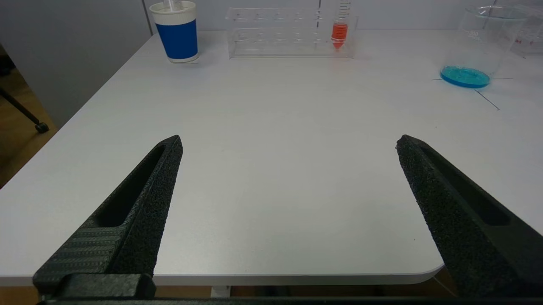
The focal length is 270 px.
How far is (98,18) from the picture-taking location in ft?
2.217

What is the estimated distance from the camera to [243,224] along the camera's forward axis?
24.5 cm

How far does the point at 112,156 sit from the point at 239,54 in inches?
12.83

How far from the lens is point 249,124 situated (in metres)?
0.363

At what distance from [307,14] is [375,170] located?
418mm

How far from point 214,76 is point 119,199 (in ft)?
1.382

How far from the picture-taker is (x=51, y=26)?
69.7 centimetres

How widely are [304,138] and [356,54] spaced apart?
0.301 m

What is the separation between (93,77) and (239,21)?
0.539 m

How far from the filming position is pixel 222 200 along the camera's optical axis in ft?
0.875

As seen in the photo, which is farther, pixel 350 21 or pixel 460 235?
pixel 350 21

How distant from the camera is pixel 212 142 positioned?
33.4 cm

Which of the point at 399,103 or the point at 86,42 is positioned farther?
the point at 86,42

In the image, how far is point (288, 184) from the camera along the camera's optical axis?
0.924 ft

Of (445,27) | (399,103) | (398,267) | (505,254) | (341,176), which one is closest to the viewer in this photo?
(505,254)

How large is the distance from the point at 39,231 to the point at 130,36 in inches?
24.02

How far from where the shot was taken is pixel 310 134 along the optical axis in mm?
344

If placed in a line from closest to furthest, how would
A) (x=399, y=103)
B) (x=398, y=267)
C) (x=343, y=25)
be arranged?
1. (x=398, y=267)
2. (x=399, y=103)
3. (x=343, y=25)

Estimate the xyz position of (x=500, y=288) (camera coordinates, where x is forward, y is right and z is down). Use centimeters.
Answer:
(6.3, 5.4, 3.2)

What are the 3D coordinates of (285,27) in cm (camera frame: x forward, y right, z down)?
(52.0, 3.2, -23.5)

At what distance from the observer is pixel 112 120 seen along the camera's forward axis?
37.8 centimetres

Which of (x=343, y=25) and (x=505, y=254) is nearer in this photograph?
(x=505, y=254)

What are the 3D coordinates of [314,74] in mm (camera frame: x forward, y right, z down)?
(472, 80, -131)
